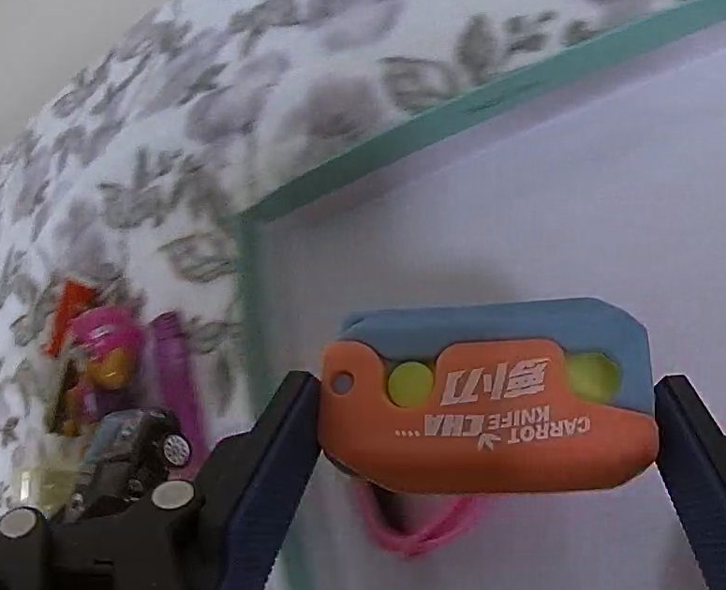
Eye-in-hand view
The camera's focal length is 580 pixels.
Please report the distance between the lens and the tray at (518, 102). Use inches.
approx. 7.4 inches
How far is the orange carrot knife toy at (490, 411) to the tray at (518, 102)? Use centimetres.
approx. 12.5 centimetres
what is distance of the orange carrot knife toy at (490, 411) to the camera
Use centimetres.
approx. 10.5 centimetres
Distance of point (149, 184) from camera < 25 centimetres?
nope
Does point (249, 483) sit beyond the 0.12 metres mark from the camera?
nope
